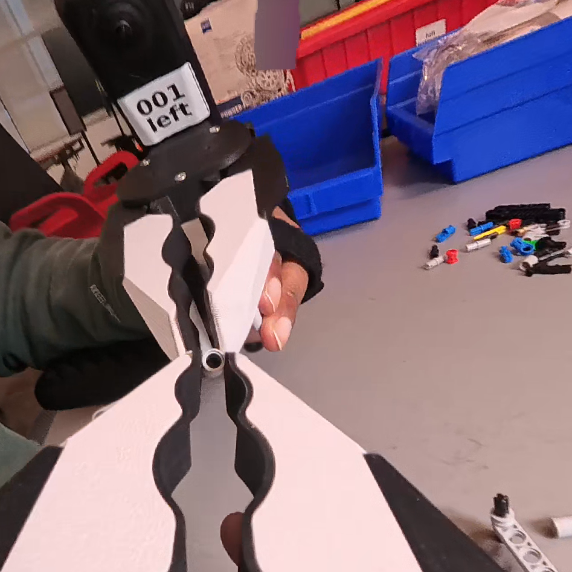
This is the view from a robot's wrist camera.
* **the spot at <558, 116> camera depth (m):** 0.517
* **the spot at <168, 32> depth from viewpoint (m):** 0.238
* **distance from the spot at <168, 32> to the spot at <366, 250> (m):** 0.270
* **the spot at <16, 566> ↔ the spot at <558, 116> distance (m):** 0.559
* **depth reading for the spot at <163, 459> (m):** 0.087
